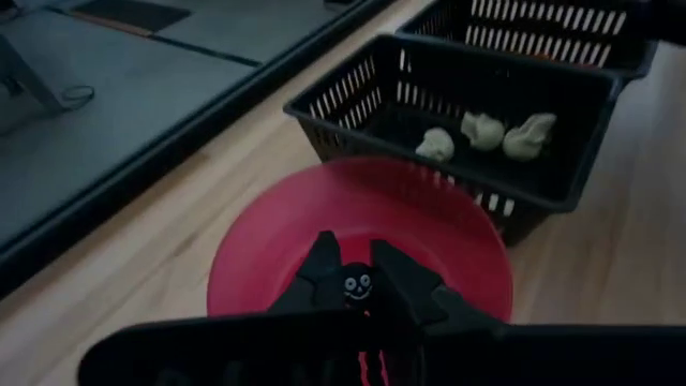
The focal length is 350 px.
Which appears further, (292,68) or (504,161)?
(292,68)

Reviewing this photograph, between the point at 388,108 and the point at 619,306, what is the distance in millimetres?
188

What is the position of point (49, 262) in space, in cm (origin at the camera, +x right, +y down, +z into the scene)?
(-17.7, 4.0, 20.6)

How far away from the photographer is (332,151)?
0.208m

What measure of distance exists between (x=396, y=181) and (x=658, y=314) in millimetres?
127

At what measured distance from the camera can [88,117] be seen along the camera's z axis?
1913mm

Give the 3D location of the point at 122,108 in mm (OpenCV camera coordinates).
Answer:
(-1251, -491, 1933)

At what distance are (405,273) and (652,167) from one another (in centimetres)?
21.5

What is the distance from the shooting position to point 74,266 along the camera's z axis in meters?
0.199

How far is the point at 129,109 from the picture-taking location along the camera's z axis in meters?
1.915

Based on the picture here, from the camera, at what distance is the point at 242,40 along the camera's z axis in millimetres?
2382

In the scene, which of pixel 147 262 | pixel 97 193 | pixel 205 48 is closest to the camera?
pixel 147 262

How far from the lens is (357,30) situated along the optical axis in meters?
0.389

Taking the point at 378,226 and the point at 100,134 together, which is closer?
the point at 378,226

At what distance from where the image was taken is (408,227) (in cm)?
18.0

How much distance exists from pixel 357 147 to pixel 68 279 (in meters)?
0.179

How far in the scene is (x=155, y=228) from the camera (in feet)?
0.698

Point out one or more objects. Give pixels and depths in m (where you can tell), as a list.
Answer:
- tray (354, 90): 0.241 m
- black bat trinket (356, 283)
- pink bowl (258, 252): 0.161 m
